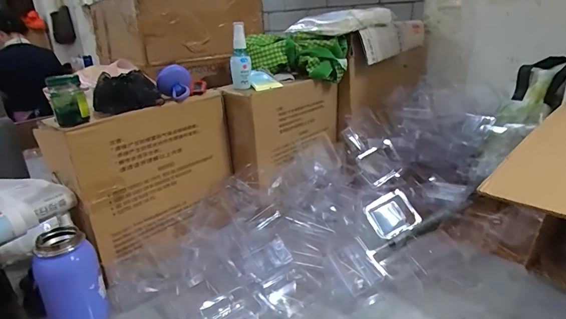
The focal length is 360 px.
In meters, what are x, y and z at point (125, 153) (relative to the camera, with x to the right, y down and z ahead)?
(-0.247, -0.010, 0.568)

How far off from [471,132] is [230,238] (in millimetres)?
593

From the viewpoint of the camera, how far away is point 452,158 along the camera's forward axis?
83.4 cm

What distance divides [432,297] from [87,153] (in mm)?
559

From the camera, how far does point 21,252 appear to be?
664 millimetres

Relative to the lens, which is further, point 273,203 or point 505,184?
point 273,203

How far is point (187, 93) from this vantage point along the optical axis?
637 mm

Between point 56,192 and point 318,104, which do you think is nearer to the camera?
point 56,192

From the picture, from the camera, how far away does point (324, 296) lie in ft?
1.780

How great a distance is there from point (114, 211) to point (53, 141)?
137mm

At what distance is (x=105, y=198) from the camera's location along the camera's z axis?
0.555 m

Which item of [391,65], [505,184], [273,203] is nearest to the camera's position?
[505,184]

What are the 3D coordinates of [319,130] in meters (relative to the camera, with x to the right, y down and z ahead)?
(0.087, -0.068, 0.858)

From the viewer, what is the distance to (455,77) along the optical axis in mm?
1028

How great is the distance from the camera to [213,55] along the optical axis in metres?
0.914

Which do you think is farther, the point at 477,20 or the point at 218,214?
the point at 477,20

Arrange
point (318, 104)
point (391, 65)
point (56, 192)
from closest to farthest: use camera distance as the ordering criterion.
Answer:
1. point (56, 192)
2. point (318, 104)
3. point (391, 65)

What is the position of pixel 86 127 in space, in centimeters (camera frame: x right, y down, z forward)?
(-28.2, -4.6, 52.0)

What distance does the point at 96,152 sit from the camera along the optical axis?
1.799 feet

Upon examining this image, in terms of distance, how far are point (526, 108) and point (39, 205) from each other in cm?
93.5

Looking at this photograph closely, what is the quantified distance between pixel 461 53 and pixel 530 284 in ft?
2.150

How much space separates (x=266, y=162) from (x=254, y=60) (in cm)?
24.5

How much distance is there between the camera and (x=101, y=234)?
56.8cm
